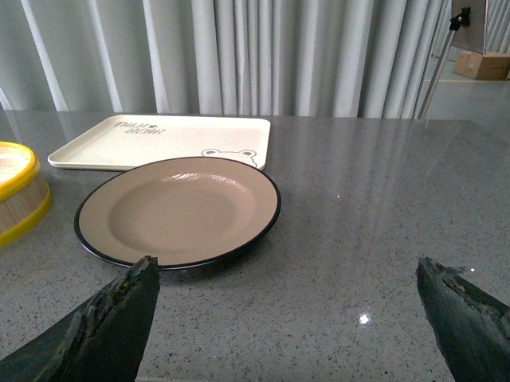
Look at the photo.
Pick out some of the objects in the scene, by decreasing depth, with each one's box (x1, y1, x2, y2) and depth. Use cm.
1. grey curtain: [0, 0, 441, 118]; 72.2 cm
2. white rectangular tray: [48, 115, 270, 170]; 62.8 cm
3. brown plate: [75, 157, 280, 270]; 38.2 cm
4. yellow round container: [0, 142, 51, 248]; 37.5 cm

